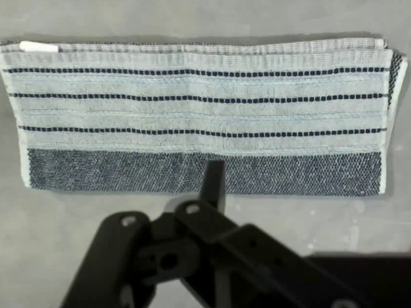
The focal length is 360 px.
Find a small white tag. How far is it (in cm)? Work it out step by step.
Position in the image: (38, 47)
Edges: (19, 46), (58, 47)
Apparent size = sqrt((58 - 19)^2 + (47 - 46)^2) = 39 px
Physical size ≈ 4.2 cm
Distance from the camera = focal length * physical size / apparent size = 360 * 4.2 / 39 = 38.8 cm
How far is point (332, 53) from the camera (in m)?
0.35
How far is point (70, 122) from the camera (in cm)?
40.4
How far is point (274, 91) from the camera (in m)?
0.37
